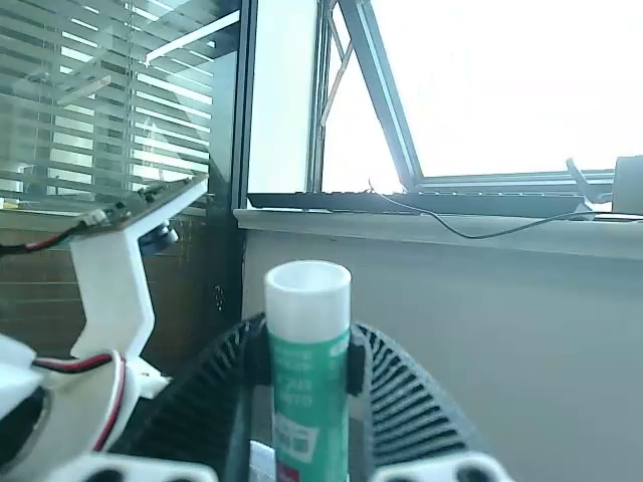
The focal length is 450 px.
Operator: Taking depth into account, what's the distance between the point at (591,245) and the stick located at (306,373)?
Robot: 359 millimeters
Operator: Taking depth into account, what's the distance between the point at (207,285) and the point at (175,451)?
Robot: 697 millimeters
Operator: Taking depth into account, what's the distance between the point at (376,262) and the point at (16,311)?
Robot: 465 millimeters
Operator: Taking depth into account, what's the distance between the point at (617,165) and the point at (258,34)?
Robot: 595 millimeters
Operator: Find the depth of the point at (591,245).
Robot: 387 millimeters
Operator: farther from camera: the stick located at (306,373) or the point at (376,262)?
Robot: The point at (376,262)
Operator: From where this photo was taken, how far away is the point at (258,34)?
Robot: 768 millimeters
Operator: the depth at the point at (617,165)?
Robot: 408 millimeters
